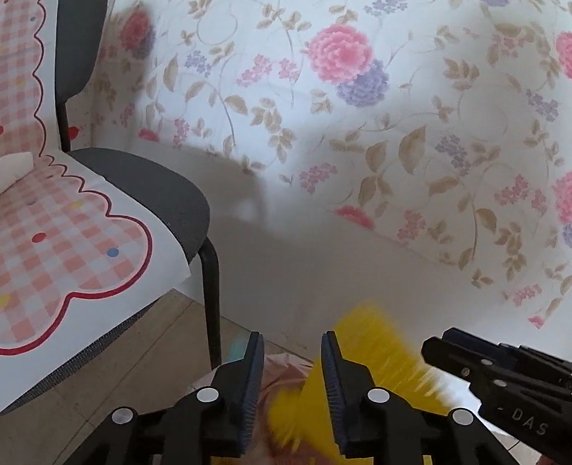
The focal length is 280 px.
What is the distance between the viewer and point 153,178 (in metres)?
0.299

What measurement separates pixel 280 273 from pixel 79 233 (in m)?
0.460

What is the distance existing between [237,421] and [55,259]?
0.196 metres

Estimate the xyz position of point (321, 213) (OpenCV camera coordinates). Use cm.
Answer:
(6.5, -3.6, 52.5)

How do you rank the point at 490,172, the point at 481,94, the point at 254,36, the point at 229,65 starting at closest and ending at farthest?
the point at 481,94 → the point at 490,172 → the point at 254,36 → the point at 229,65

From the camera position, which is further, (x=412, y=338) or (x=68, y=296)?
(x=412, y=338)

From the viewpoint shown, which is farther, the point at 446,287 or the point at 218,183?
the point at 218,183

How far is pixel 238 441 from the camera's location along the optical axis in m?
0.058

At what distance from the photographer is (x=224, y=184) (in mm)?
574

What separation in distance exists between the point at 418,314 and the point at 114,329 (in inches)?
21.87

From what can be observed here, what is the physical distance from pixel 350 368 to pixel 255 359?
1.38 inches

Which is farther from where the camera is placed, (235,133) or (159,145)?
(159,145)

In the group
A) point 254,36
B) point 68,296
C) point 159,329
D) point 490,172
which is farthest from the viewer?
point 159,329

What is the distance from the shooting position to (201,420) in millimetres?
60

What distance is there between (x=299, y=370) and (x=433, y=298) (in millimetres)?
324

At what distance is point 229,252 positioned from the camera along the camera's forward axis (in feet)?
2.110

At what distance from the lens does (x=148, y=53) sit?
50.1 cm

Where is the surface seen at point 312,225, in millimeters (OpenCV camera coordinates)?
(50, -14, 542)

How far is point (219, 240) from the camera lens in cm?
64.0

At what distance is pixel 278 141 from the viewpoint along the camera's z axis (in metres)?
0.497

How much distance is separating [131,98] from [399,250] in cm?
69.2

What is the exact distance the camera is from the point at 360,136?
444mm

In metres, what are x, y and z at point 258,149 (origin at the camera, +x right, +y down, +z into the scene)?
(-0.051, -0.158, 0.518)
